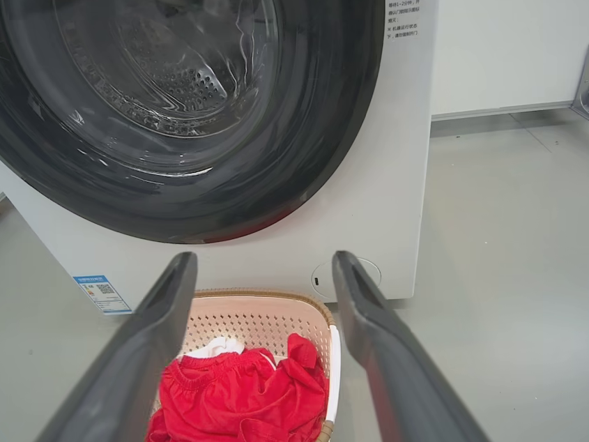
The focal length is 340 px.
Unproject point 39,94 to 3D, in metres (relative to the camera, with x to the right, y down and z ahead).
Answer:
(-0.311, -0.155, 0.412)

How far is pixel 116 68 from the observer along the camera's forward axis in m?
0.427

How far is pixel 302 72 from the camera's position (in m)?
0.362

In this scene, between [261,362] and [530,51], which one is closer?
[261,362]

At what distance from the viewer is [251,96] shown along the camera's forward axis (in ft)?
1.316

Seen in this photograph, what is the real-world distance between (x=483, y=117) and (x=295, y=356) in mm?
1050

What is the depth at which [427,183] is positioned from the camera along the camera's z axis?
89.2cm

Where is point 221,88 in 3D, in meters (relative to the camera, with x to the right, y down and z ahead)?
(-0.088, -0.158, 0.422)

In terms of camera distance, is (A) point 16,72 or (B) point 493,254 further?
(B) point 493,254

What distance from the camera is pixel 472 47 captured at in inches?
35.83

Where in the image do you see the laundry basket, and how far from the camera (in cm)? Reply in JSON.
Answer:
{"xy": [256, 314], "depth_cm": 49.3}

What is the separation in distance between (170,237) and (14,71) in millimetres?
261

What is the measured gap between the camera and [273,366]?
0.479 meters

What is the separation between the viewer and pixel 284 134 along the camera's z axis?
1.302 ft

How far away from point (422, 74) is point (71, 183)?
44.7 cm

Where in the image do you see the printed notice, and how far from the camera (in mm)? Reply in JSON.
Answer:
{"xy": [402, 10], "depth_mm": 342}

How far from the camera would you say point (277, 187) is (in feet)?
1.371

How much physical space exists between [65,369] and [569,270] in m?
0.946
